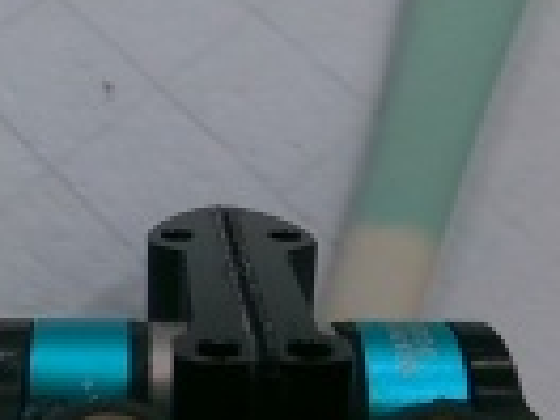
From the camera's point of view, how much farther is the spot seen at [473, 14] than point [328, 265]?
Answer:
0.8 in.
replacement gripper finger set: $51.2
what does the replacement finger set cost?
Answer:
$51.2
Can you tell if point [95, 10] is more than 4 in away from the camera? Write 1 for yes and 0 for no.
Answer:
1
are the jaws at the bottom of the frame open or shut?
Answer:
The gripper is closed, with its two black jaws pressed together.
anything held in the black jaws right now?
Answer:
Nothing visible
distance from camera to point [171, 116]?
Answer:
The depth is 5.1 in.
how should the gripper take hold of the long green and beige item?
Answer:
Close gently across its narrow width and keep it level as you lift.
